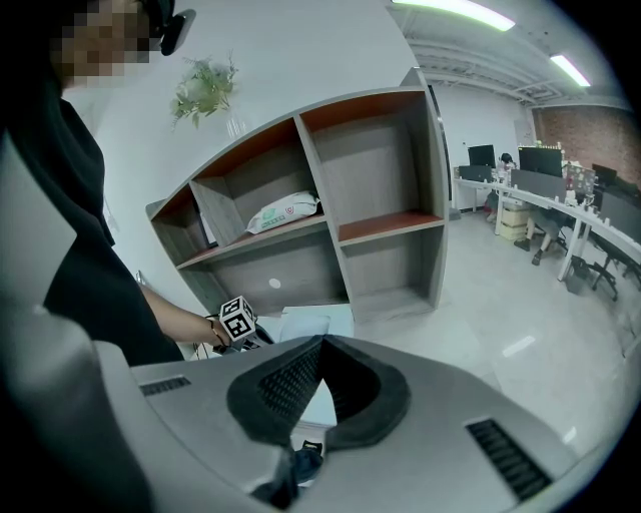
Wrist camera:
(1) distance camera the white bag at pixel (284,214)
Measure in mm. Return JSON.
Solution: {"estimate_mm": 335}
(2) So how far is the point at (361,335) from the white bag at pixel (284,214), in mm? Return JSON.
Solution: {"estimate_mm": 389}
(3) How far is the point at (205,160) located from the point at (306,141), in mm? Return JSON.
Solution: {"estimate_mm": 389}
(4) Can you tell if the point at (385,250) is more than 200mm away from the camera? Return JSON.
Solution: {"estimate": true}
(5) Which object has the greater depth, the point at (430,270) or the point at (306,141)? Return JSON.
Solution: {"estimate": "point at (430,270)"}
